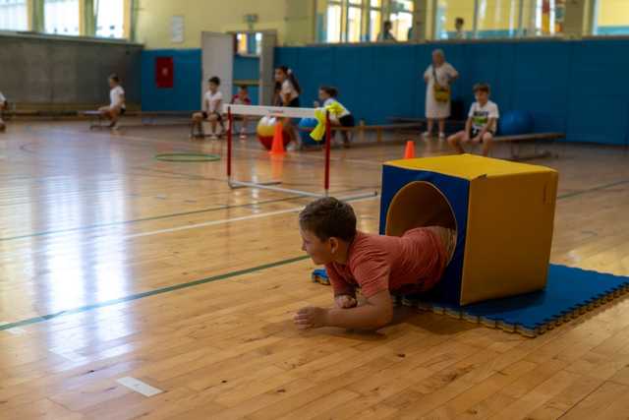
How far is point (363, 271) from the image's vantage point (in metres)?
3.05

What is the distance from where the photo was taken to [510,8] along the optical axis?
15539 mm

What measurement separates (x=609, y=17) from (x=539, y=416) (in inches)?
537

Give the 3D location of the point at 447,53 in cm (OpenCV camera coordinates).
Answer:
(301, -354, 1603)

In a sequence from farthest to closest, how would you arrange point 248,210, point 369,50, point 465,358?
point 369,50, point 248,210, point 465,358

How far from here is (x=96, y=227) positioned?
5.27 metres

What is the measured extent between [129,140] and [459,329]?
10.7 m

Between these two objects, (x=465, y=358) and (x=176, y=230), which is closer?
(x=465, y=358)

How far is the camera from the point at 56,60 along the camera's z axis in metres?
19.5

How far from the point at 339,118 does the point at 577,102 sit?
5325 millimetres

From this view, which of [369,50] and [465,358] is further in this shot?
[369,50]

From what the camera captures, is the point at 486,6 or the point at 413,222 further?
the point at 486,6

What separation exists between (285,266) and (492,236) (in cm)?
139

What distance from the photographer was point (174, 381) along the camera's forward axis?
259cm

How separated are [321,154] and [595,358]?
8.50 metres

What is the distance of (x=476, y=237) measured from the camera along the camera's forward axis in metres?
3.33

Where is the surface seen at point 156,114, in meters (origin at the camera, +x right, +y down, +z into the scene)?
(-3.79, -2.29, 17.02)

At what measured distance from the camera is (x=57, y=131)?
14688 millimetres

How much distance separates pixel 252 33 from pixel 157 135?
21.3 ft

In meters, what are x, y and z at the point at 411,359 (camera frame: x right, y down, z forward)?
(0.39, 0.61, 2.88)

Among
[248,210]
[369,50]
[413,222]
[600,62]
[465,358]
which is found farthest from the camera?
[369,50]

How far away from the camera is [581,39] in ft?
46.5

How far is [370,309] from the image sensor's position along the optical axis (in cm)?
304
